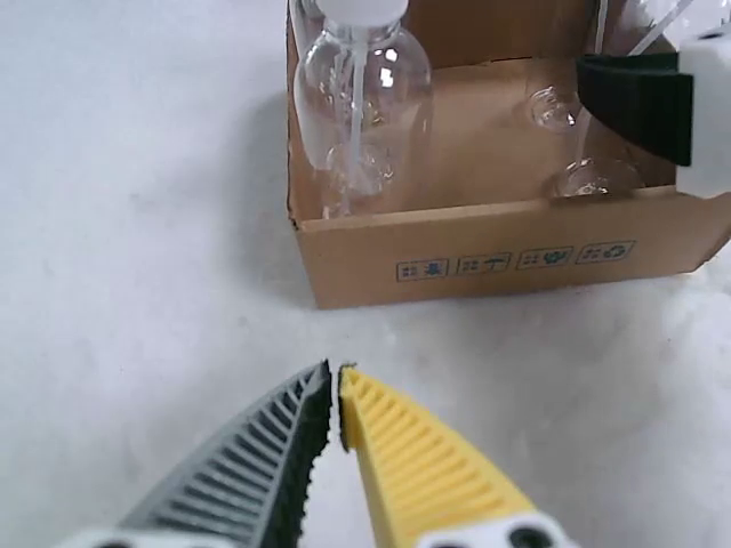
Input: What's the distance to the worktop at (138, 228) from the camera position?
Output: ~24.5 centimeters
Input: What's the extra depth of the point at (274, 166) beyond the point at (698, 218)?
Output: ~7.7 centimeters
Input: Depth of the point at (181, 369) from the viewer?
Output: ~20.4 centimeters
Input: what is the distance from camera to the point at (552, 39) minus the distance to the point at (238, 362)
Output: ~7.6 centimeters
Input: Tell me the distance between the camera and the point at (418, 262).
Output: ~19.4 centimeters
